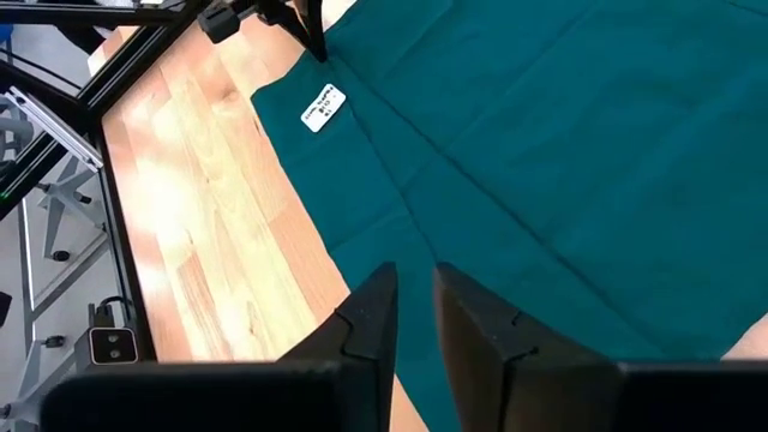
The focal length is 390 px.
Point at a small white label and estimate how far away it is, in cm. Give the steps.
Location: (321, 109)
Endpoints: (308, 126), (337, 90)
Apparent size = sqrt((337 - 308)**2 + (126 - 90)**2) = 46 px
Real size ~ 5.0 cm
Depth = focal length * real size / apparent size = 390 * 5.0 / 46 = 42.4 cm
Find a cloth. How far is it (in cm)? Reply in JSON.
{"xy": [537, 154], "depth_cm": 30.3}
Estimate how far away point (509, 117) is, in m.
0.32
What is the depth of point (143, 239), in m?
0.49
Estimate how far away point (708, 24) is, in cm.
27.9
